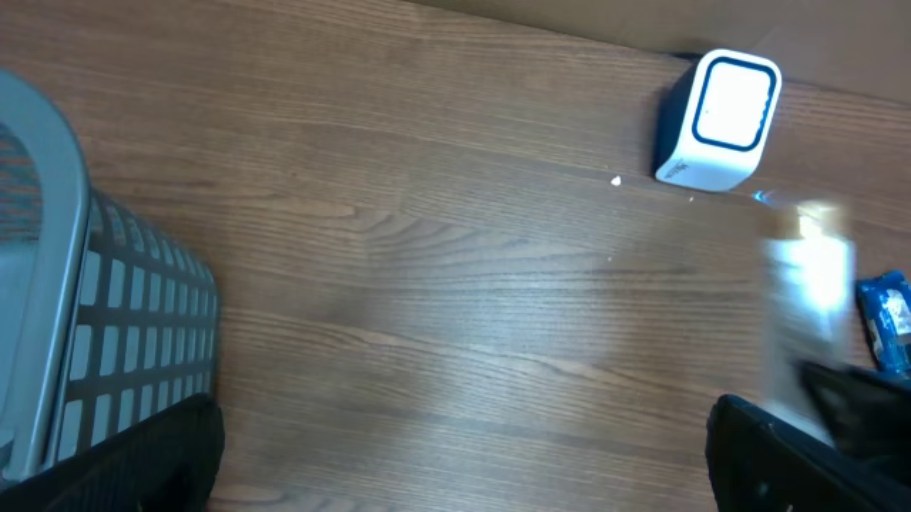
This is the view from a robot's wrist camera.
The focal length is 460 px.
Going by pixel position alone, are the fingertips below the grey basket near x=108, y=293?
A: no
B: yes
B: yes

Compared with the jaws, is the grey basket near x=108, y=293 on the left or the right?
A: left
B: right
A: left

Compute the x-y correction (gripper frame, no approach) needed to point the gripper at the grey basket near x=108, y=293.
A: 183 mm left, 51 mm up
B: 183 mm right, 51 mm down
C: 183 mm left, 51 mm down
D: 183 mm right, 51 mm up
C: 183 mm left, 51 mm down

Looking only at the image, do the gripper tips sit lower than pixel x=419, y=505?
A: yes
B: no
B: no

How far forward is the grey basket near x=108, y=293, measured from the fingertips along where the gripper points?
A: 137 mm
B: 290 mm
A: 137 mm

